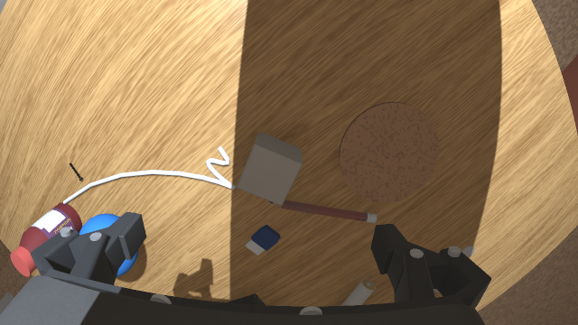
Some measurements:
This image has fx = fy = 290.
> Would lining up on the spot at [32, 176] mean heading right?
no
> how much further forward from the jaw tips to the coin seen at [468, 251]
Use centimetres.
Around 14.2 cm forward.
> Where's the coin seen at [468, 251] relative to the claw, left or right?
That's right.
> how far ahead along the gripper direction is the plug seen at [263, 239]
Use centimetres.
Around 13.9 cm to go.
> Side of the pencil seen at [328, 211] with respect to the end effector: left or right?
Pretty sure it's right.
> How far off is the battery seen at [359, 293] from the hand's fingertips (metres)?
That's about 0.236 m.
